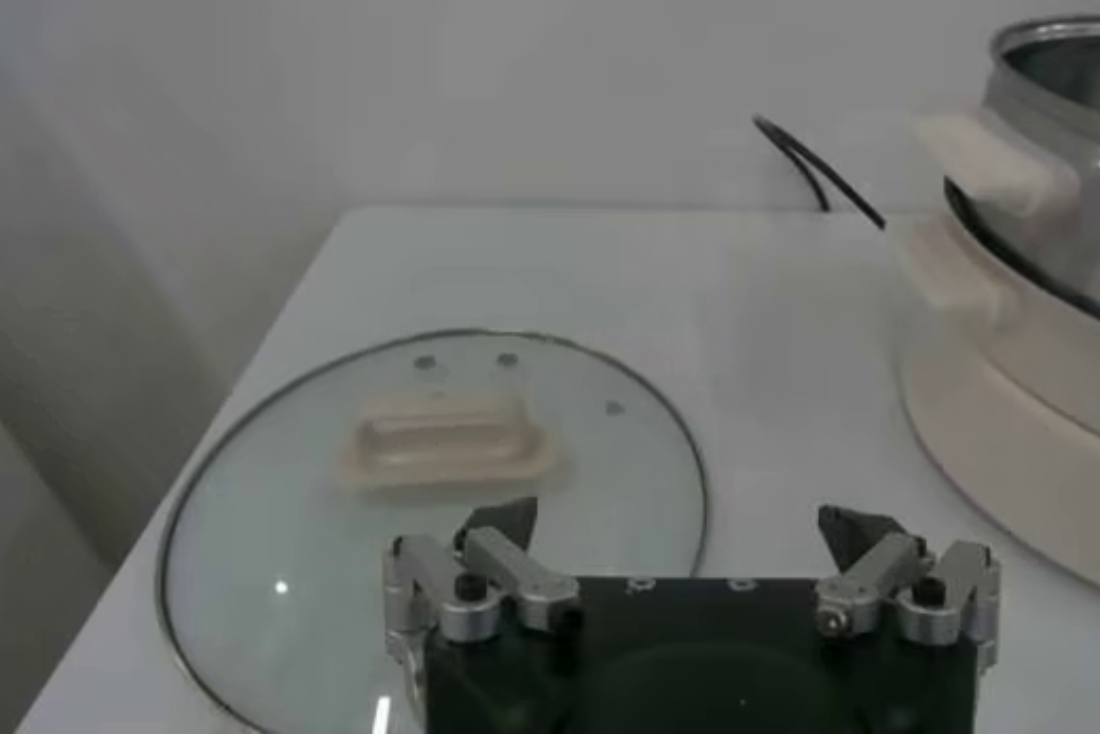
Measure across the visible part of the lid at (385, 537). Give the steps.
Physical size: about 28.1 cm
Opposite edges: (178, 656), (650, 386)
Size in pixels = sqrt((650 - 178)^2 + (656 - 386)^2) = 544 px
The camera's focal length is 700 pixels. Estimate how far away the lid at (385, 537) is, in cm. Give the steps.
Distance = focal length * physical size / size in pixels = 700 * 28.1 / 544 = 36.2 cm
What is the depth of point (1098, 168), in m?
0.280
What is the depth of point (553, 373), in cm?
46.1
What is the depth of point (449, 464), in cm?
35.8
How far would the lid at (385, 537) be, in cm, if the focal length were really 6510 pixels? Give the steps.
Distance = focal length * physical size / size in pixels = 6510 * 28.1 / 544 = 336.3 cm
